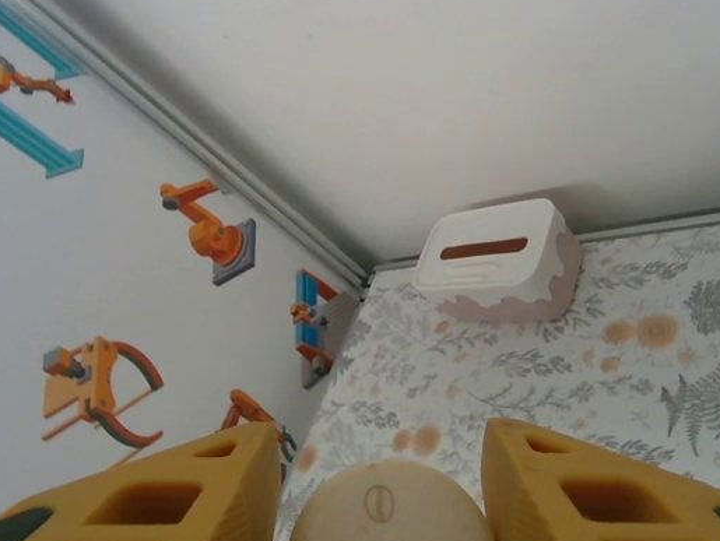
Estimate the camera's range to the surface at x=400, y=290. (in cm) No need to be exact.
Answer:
That's 89 cm.
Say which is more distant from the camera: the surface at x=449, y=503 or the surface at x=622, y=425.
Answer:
The surface at x=622, y=425 is deeper.
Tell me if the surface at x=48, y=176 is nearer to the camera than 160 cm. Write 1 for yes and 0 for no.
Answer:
1
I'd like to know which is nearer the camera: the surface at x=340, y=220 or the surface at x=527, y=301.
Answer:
The surface at x=527, y=301.
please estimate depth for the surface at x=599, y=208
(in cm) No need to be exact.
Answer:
Maybe 70 cm.
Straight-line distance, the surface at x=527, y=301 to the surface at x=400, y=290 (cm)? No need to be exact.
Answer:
It's about 29 cm.
